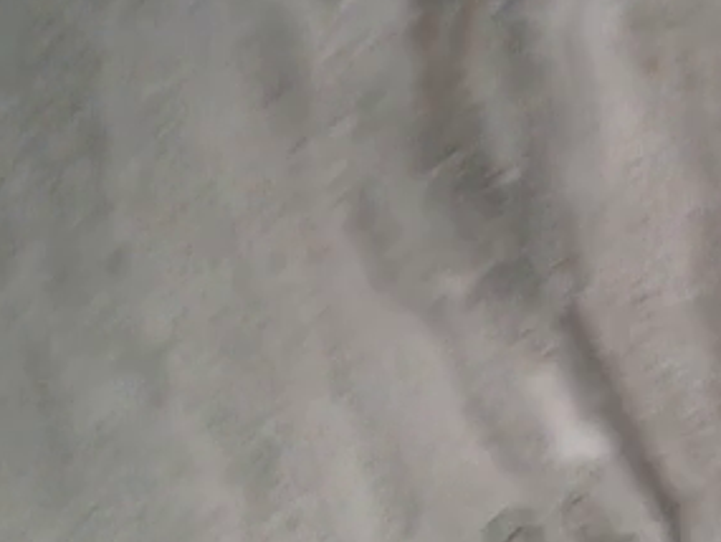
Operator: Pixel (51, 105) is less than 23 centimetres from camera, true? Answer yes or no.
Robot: yes
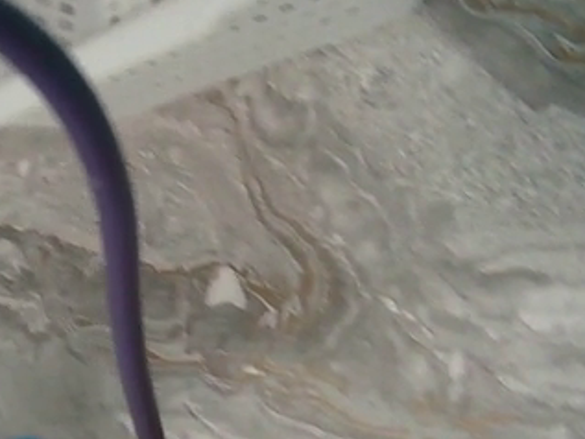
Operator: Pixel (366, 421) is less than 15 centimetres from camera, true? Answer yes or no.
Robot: no
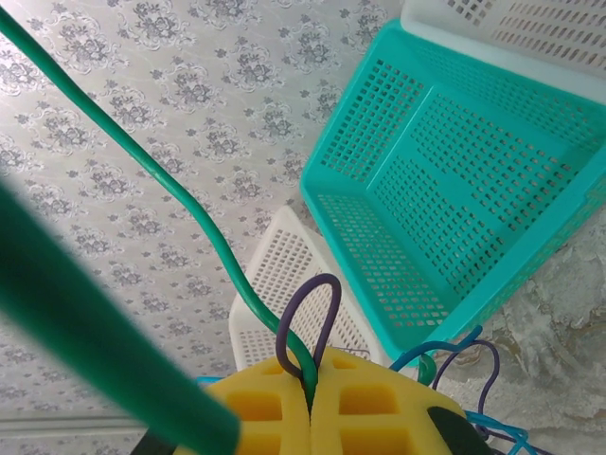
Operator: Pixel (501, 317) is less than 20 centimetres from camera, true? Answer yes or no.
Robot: no
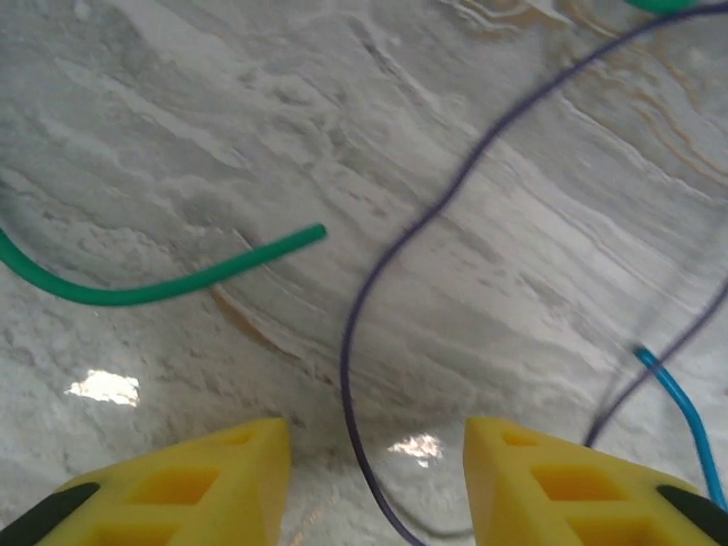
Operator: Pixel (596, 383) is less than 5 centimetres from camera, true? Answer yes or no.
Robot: no
